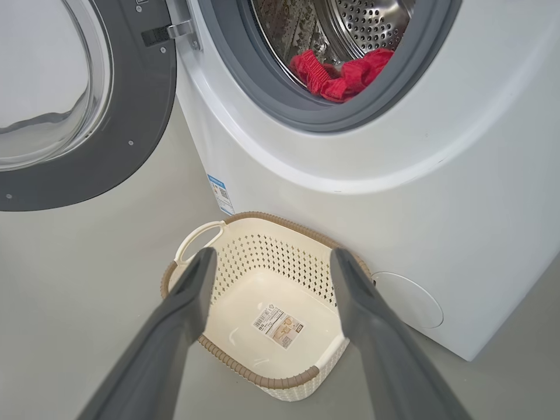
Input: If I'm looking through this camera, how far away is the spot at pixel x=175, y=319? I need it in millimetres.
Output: 67 millimetres.
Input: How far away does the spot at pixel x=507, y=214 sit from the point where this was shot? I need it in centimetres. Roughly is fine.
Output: 24 centimetres.
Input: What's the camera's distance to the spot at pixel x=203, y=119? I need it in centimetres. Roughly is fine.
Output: 50 centimetres.
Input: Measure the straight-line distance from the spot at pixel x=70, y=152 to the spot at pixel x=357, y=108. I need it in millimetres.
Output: 405 millimetres.
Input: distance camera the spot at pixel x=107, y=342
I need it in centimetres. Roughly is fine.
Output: 48 centimetres.
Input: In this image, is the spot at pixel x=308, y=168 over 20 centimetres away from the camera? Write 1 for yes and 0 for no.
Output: 1
